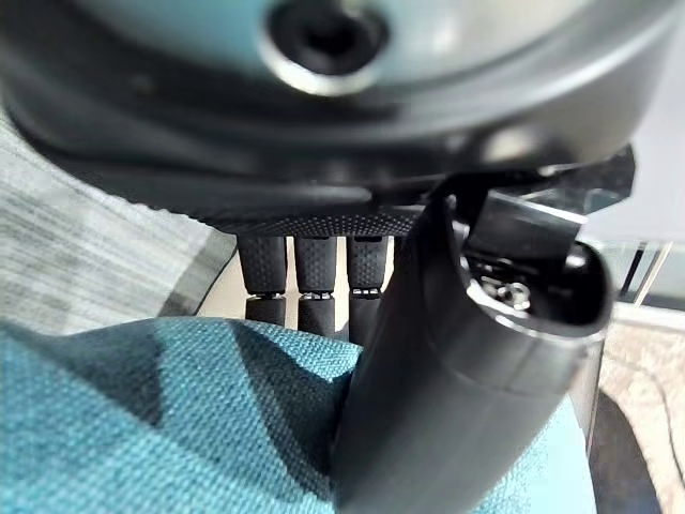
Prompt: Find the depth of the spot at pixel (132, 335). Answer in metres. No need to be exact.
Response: About 0.08 metres from the camera.

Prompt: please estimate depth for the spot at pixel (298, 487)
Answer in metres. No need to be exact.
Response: Close to 0.08 metres.

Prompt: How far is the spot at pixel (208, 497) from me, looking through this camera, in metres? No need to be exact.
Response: Close to 0.07 metres.

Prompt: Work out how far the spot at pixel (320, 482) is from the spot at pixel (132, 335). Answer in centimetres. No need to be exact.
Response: Best guess: 6 centimetres.

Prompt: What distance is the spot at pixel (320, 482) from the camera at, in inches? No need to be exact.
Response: 3 inches from the camera.

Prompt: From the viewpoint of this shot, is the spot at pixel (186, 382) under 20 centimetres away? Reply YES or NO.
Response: YES

